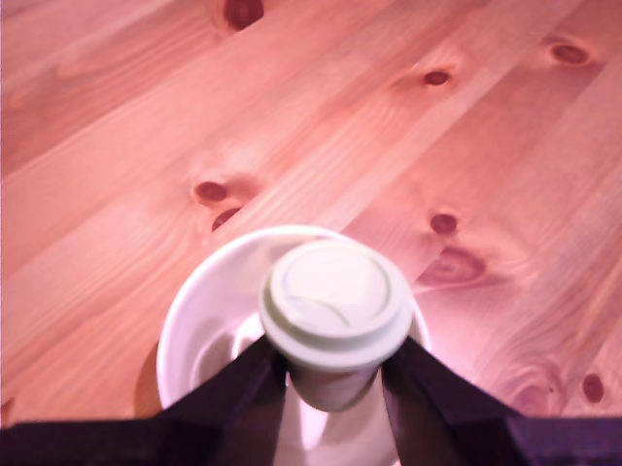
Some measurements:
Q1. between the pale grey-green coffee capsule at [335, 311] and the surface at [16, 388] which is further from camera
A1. the surface at [16, 388]

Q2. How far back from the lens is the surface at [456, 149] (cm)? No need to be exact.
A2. 27 cm

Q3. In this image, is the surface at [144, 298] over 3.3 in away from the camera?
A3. yep

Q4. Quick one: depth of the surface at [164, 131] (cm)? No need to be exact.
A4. 25 cm

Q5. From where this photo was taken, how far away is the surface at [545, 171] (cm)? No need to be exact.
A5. 27 cm

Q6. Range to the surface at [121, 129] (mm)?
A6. 244 mm

